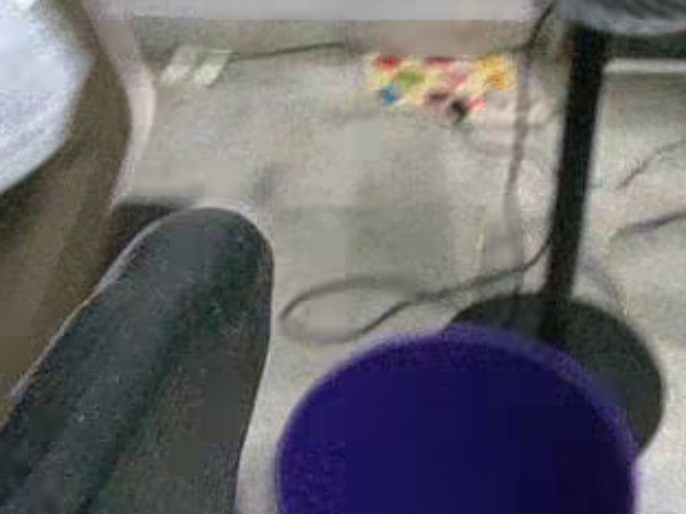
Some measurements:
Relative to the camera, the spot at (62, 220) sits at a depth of 0.44 m.
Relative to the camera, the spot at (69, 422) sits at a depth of 0.07 m.
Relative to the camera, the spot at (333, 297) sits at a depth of 1.22 m.
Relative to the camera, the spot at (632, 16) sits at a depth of 0.63 m.
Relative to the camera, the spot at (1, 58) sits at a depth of 0.35 m.
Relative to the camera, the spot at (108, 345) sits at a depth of 0.07 m.
